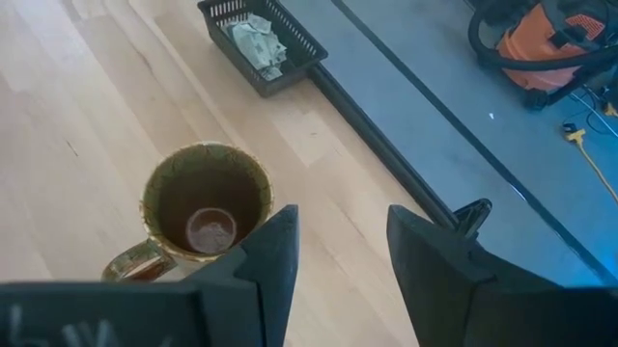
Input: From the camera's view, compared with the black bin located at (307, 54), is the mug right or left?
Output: Left.
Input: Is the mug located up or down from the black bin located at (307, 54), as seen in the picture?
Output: Down.
